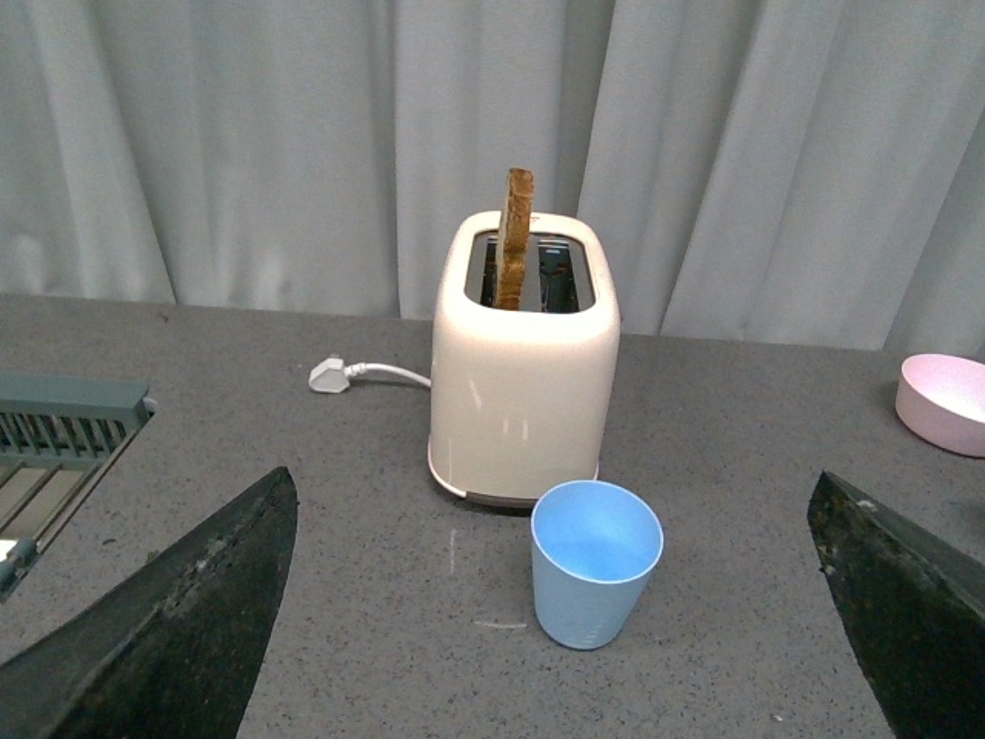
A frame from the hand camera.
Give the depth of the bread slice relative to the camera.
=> 15.3in
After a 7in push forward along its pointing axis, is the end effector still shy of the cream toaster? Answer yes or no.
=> yes
